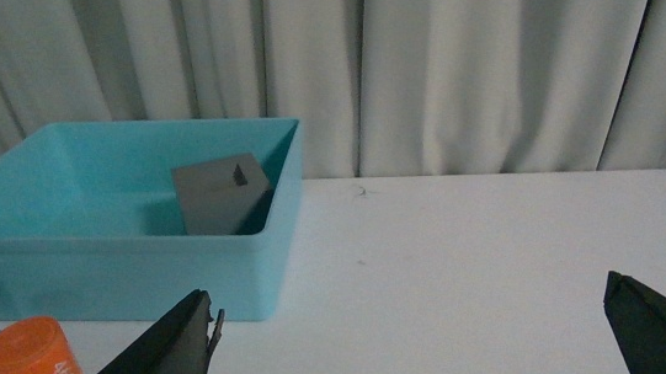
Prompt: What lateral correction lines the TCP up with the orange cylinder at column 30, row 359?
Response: 218 mm to the left

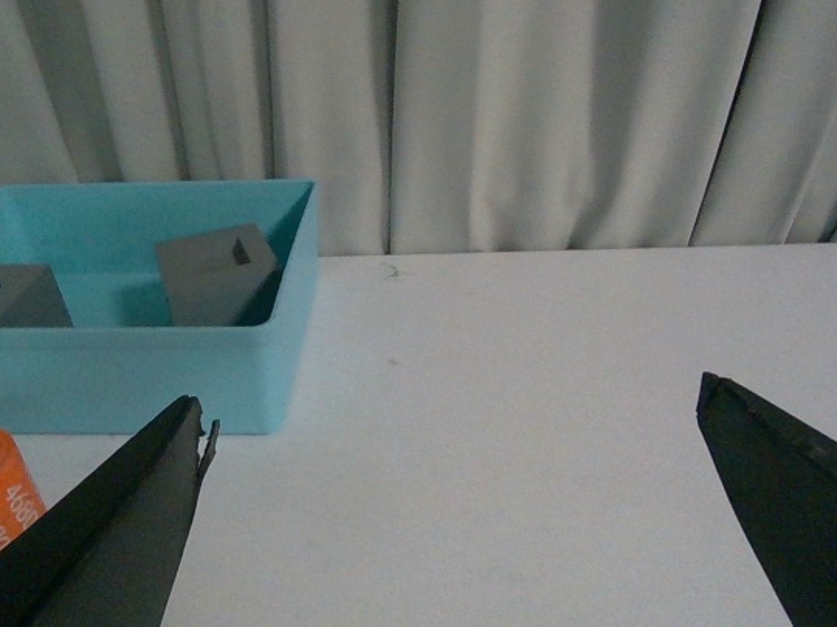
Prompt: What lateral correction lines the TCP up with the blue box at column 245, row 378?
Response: 96 mm to the left

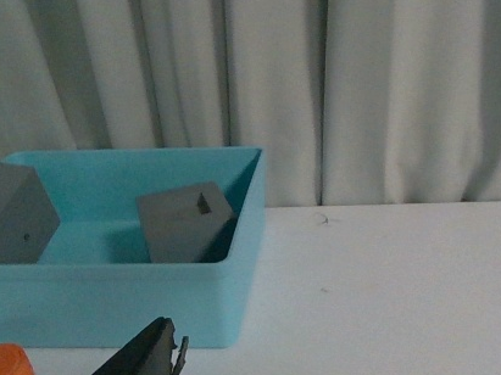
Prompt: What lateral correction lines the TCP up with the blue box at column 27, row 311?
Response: 259 mm to the left

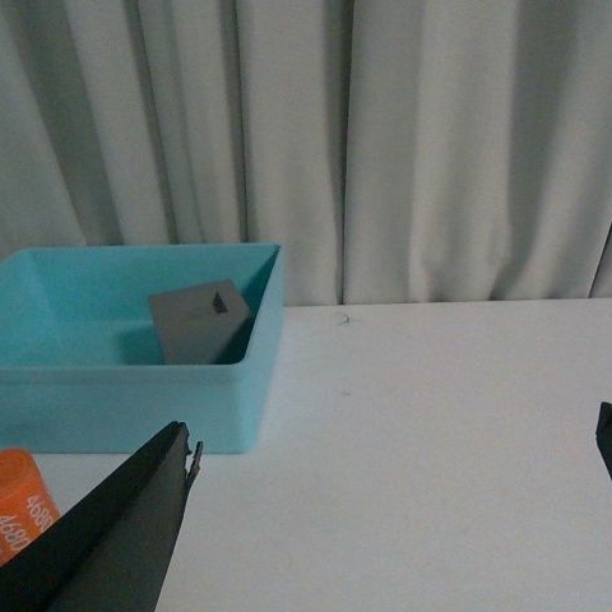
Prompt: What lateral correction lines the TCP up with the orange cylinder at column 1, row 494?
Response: 218 mm to the left

